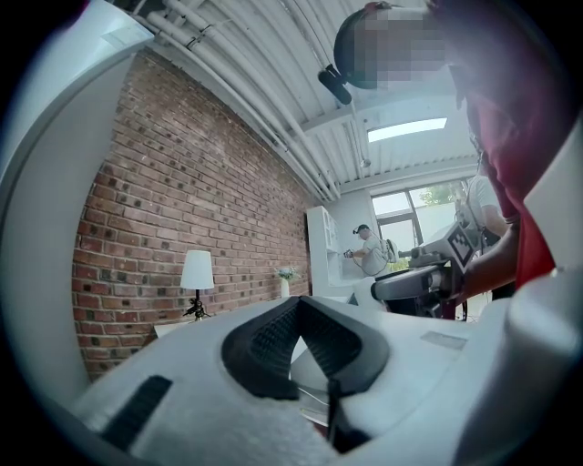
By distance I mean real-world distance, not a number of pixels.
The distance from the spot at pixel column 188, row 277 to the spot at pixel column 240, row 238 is 54 cm.
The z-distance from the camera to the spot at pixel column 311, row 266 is 205 cm.
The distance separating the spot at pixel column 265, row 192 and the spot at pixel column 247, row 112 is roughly 94 cm.
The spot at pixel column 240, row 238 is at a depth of 102 cm.
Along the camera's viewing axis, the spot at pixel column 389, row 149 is 210 cm out.
